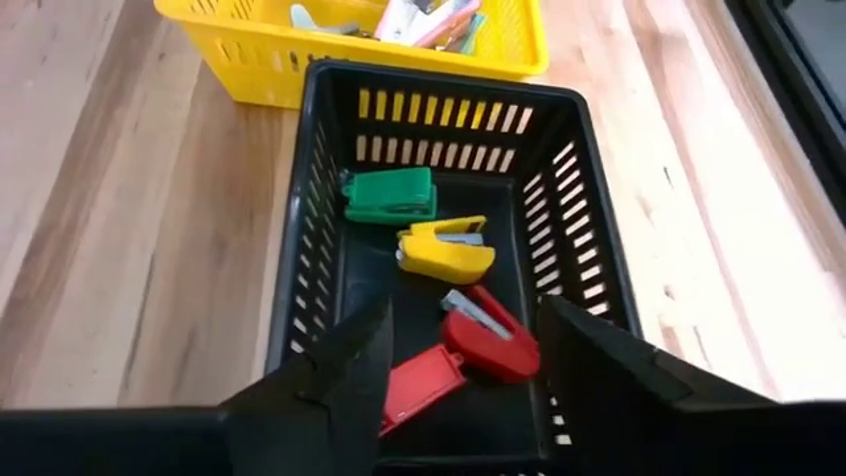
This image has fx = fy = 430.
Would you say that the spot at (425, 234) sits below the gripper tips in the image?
No.
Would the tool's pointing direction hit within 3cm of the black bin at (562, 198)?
No.
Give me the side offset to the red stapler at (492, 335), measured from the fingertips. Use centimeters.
Close to 1.3cm to the right.
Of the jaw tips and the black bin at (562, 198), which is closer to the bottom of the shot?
The jaw tips are nearer the bottom of the shot than the black bin at (562, 198).
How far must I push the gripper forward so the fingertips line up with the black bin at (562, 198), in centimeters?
Still 7.6cm.
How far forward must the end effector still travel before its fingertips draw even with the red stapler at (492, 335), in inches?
1.7in from the fingertips.
